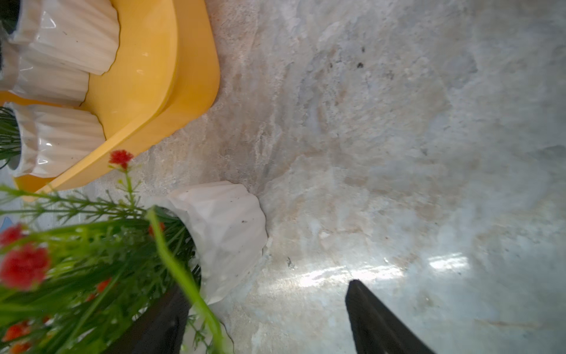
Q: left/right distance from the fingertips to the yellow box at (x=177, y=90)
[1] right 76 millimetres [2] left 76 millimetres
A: [2]
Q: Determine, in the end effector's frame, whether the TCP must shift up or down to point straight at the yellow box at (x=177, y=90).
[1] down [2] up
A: [2]
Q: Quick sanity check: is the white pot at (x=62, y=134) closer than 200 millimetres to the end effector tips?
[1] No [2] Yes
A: [1]
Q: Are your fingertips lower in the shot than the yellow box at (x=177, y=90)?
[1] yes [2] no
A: [1]
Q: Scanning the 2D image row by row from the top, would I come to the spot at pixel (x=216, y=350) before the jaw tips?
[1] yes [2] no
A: [2]
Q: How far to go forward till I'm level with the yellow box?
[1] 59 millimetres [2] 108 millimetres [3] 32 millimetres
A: [2]
